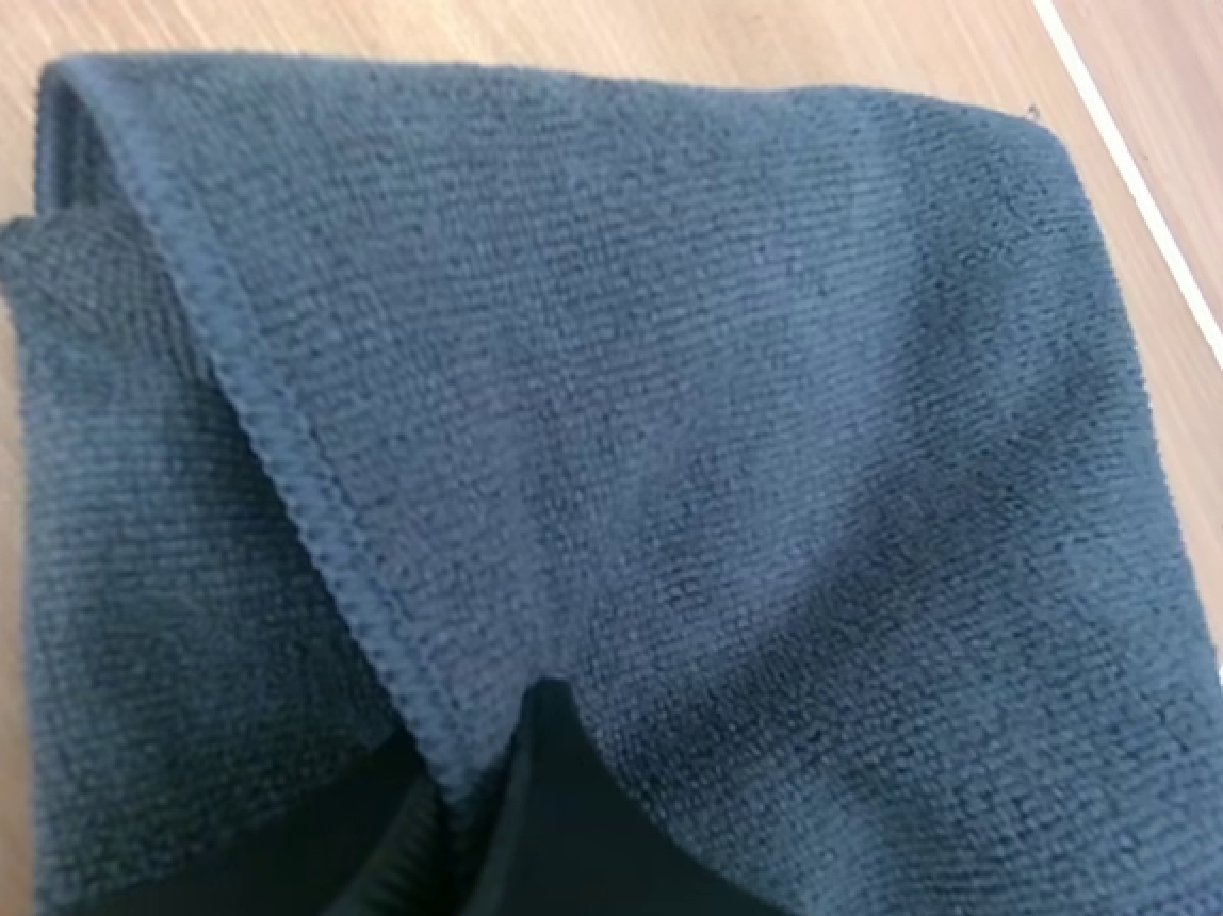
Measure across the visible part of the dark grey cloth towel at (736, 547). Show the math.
Actual span ~ 17.6 cm
Opposite edges: (27, 504), (1191, 575)
Apparent span = sqrt((1191 - 27)**2 + (575 - 504)**2) = 1166 px
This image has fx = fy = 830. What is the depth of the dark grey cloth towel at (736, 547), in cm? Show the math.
Depth = focal length * actual span / apparent span = 830 * 17.6 / 1166 = 12.5 cm
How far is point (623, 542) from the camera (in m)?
0.124
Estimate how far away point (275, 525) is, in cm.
10.6
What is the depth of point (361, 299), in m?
0.099
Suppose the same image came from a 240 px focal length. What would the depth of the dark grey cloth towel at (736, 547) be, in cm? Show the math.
Depth = focal length * actual span / apparent span = 240 * 17.6 / 1166 = 3.6 cm
